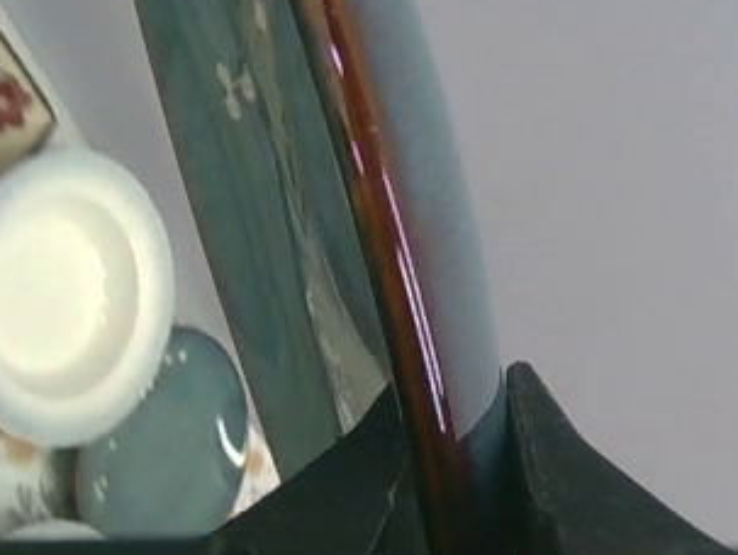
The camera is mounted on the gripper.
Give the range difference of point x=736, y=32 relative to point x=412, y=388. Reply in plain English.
Behind point x=412, y=388, at a greater camera distance, sits point x=736, y=32, by 41.2 cm.
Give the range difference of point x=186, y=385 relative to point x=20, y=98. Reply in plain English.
Behind point x=20, y=98, at a greater camera distance, sits point x=186, y=385, by 16.7 cm.
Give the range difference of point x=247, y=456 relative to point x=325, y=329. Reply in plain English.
Behind point x=325, y=329, at a greater camera distance, sits point x=247, y=456, by 76.0 cm.
